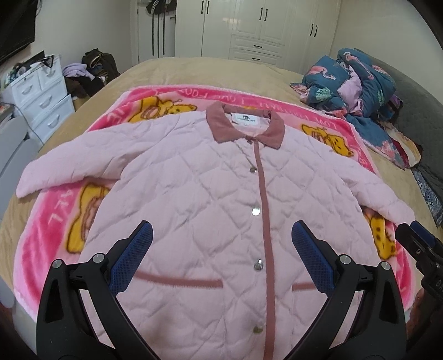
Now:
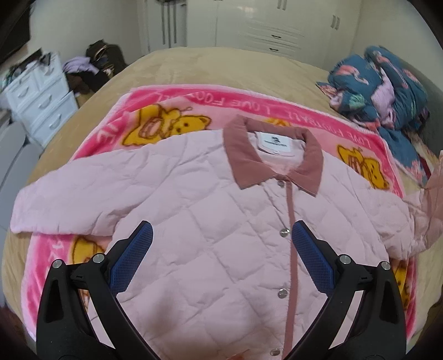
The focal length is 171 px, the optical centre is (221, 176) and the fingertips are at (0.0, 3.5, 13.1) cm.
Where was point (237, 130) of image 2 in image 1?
[216, 109]
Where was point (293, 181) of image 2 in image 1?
[259, 140]
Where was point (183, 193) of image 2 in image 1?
[177, 145]
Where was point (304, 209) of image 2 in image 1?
[268, 156]
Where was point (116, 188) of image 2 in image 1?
[125, 144]
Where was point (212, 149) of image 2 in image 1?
[198, 121]
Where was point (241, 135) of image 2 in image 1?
[219, 112]
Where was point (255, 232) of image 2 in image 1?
[230, 168]
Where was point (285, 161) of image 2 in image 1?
[254, 129]
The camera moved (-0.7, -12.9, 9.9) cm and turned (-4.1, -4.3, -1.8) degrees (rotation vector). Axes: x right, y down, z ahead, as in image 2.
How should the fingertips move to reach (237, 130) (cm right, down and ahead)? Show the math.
Same point in image 1: (216, 109)
Lens distortion: too large to triangulate
Depth: about 35.4 cm
Right of the camera: about 3.4 cm
Down from the camera: about -9.9 cm
Offset = (right, down, depth) - fingertips = (3.4, -9.9, 35.4) - (0.0, 3.5, 13.1) = (3.4, -13.4, 22.3) cm
Would the fingertips close on that exact spot? no
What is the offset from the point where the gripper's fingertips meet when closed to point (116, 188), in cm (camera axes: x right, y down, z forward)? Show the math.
Same point in image 1: (125, 144)
Lens distortion: too large to triangulate
Depth: about 26.0 cm
Right of the camera: about -18.6 cm
Down from the camera: about 2.2 cm
Offset = (right, down, depth) - fingertips = (-18.6, 2.2, 26.0) - (0.0, 3.5, 13.1) = (-18.6, -1.3, 12.9) cm
Would the fingertips close on that exact spot? no
